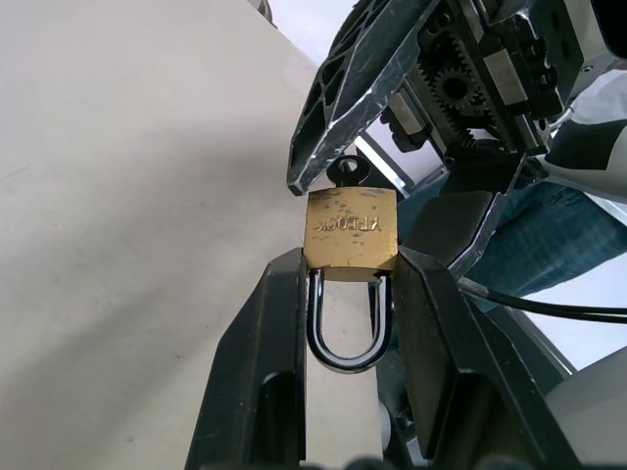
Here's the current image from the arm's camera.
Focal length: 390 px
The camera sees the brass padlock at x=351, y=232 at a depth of 9.8 centimeters.
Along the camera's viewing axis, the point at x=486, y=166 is 15.0 centimeters out.
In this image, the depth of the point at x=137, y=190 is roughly 19.4 centimeters.
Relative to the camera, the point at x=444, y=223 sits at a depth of 13.4 centimeters.
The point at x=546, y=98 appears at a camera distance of 12.3 centimeters.
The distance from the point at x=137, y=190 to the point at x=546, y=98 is 18.0 centimeters.
